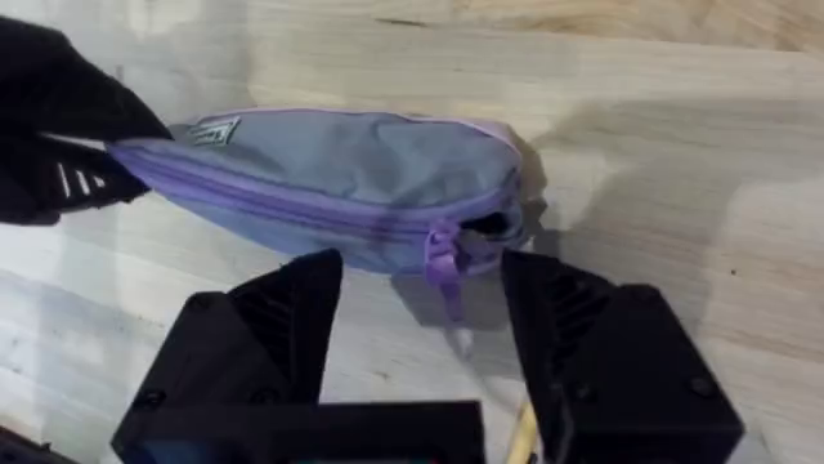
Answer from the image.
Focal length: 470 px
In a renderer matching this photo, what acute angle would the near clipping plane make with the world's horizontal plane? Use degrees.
21
